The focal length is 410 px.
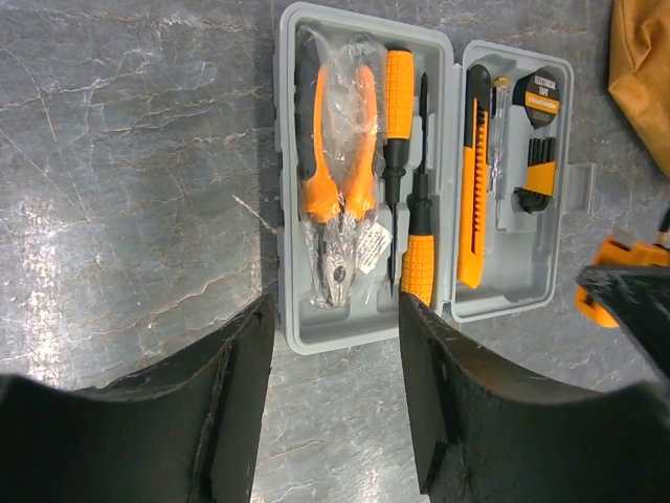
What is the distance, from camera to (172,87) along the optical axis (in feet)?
0.710

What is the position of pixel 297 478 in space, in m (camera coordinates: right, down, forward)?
(-0.031, 0.161, 0.291)

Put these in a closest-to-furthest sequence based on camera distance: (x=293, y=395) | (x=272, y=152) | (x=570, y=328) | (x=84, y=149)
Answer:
(x=84, y=149), (x=272, y=152), (x=293, y=395), (x=570, y=328)

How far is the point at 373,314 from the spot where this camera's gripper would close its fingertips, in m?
0.142

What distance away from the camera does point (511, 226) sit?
1.083 feet

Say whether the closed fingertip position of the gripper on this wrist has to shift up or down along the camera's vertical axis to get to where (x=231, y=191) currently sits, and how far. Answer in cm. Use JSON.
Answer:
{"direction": "up", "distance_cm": 5.6}

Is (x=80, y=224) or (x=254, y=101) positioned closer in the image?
(x=80, y=224)

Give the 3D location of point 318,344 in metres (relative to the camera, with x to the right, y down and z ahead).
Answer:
(-0.014, 0.057, 0.255)

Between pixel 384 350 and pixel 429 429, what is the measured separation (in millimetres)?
216

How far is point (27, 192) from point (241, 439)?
17.5cm

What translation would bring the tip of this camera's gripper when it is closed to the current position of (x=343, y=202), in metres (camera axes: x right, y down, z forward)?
(0.004, -0.050, 0.098)

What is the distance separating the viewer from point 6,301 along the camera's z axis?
0.197m

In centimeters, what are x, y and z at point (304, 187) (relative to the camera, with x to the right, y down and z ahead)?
(-2.2, -3.8, 23.8)

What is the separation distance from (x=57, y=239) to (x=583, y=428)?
0.764ft

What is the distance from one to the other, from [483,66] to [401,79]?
0.074 metres

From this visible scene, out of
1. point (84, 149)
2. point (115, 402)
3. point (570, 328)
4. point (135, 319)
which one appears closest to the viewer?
point (115, 402)

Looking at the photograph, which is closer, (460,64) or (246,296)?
(246,296)

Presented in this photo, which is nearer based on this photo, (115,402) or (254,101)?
(115,402)

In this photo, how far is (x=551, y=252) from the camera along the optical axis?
0.354 meters

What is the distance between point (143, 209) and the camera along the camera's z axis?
0.219 m

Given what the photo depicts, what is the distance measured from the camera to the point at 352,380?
300 millimetres

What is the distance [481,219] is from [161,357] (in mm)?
235

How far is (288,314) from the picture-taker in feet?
0.808

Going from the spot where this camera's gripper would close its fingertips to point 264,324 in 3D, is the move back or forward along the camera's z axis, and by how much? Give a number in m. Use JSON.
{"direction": "back", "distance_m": 0.024}

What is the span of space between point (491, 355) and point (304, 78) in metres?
0.187

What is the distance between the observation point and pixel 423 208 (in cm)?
28.1

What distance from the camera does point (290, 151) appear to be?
230 mm
